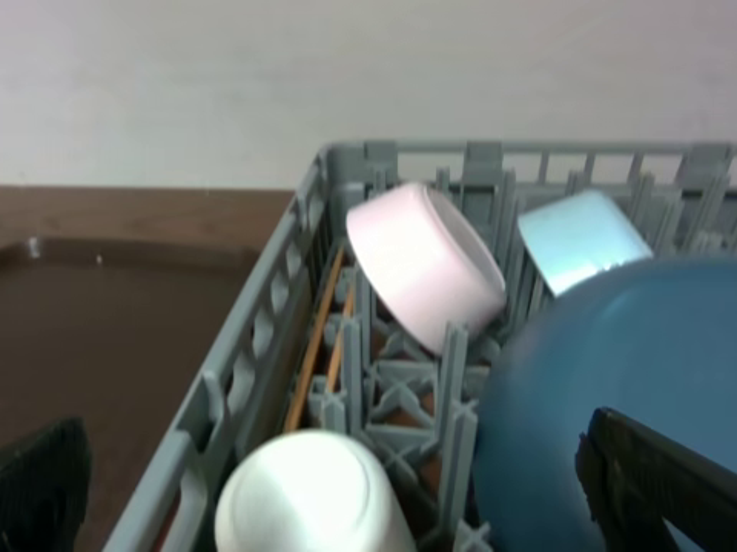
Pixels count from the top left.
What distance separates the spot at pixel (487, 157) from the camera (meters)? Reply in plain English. The depth of the spot at pixel (487, 157) is 0.461 m.
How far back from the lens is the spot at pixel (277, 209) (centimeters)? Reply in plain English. Seen from the camera, the spot at pixel (277, 209) lies at a depth of 57.5 cm.
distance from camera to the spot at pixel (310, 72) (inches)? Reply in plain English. The depth of the spot at pixel (310, 72) is 21.5 in.
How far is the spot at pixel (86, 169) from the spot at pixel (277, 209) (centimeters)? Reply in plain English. The 3D distance between the spot at pixel (86, 169) and the spot at pixel (277, 209) comes to 28.1 cm.
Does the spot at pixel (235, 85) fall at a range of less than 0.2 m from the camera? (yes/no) no
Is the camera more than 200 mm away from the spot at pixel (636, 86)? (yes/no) yes
